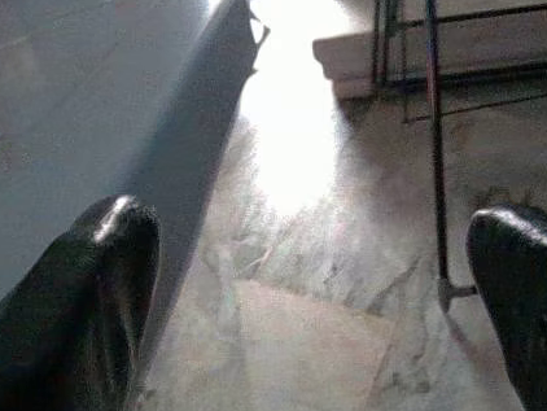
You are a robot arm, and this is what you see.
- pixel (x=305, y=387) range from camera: 861mm
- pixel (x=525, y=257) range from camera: 82mm
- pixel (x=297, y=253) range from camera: 1089mm
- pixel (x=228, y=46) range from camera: 295mm
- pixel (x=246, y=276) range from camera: 1061mm
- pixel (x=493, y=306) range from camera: 95mm
